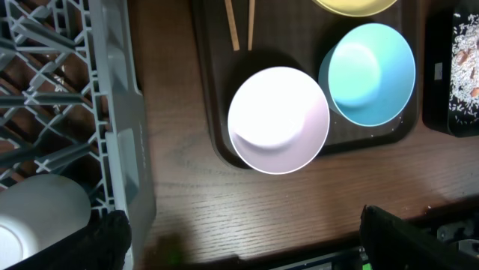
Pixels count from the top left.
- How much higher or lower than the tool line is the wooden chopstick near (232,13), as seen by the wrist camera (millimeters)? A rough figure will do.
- 75 millimetres up in the wrist view.
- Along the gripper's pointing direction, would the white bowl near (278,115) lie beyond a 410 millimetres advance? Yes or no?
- no
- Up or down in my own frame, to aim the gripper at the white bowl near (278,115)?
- You'd move down.
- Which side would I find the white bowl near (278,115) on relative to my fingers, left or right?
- Right.
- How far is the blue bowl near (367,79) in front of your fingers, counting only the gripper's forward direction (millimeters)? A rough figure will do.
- About 264 millimetres.
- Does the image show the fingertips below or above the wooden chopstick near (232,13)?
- In the image, the fingertips are below the wooden chopstick near (232,13).
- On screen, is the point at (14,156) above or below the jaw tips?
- The point at (14,156) appears above the jaw tips in the 2D image.
